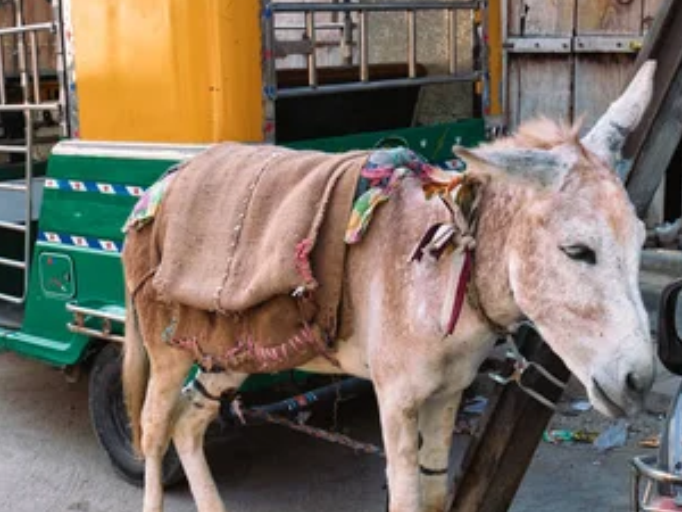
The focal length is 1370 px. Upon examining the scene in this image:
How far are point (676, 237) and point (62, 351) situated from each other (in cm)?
384

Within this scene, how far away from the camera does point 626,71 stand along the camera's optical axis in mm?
8311

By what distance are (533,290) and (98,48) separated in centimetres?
249

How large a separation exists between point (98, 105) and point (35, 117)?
5.17 feet

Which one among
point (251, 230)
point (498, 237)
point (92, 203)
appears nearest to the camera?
point (498, 237)

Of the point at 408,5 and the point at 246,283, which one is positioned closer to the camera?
the point at 246,283

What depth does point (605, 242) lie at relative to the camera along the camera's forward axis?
338 cm

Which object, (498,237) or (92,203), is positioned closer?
(498,237)

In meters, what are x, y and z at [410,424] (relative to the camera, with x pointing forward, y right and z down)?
(3.97, 0.20, 0.49)

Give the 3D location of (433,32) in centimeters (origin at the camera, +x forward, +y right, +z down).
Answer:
(635, 42, -102)

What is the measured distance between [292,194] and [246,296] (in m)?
0.36

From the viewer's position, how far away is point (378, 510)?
17.6 ft

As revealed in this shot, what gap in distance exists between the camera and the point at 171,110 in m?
5.16

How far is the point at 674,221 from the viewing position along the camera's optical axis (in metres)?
8.17

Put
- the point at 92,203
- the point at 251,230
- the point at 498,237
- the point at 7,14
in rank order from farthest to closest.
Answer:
the point at 7,14
the point at 92,203
the point at 251,230
the point at 498,237

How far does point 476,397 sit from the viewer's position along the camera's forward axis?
670 centimetres

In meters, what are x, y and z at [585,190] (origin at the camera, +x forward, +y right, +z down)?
(3.47, 0.62, -0.17)

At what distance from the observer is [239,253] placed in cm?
439

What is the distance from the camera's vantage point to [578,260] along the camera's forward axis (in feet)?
11.2

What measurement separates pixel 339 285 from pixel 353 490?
1679mm

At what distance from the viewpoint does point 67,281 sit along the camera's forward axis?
5.72 m

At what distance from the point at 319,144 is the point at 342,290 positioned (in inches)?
60.1

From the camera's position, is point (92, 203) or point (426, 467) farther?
point (92, 203)
